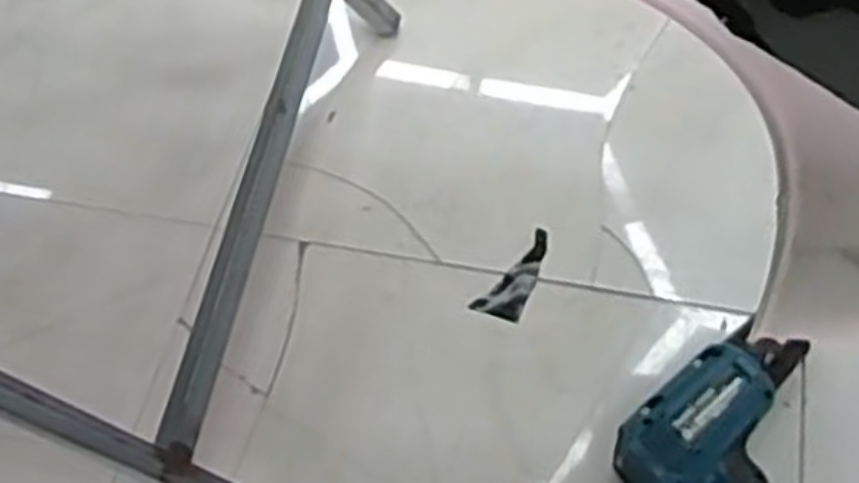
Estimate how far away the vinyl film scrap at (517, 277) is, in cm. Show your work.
Edge pixels: (547, 231), (474, 312)
True size ≈ 10.8 cm
Size in the image = √((547 - 474)² + (312 - 231)²) = 109 px
Focal length ≈ 1010 px
Depth = focal length × true size / size in the image = 1010 × 10.8 / 109 = 100.1 cm
